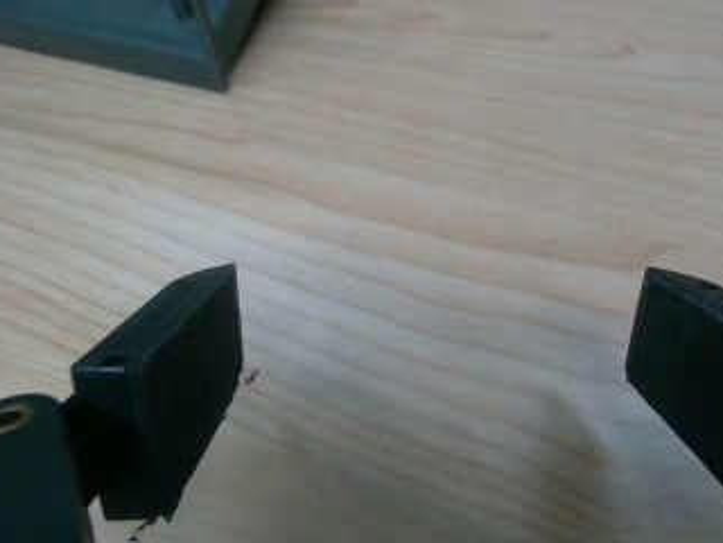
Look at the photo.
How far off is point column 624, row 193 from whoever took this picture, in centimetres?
14.5 centimetres
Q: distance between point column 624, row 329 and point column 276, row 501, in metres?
0.093 metres
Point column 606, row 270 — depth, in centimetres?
13.1 centimetres
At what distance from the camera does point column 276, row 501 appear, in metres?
0.104 metres
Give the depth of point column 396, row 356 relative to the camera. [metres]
0.121 metres
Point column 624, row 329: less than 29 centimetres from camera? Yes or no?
yes
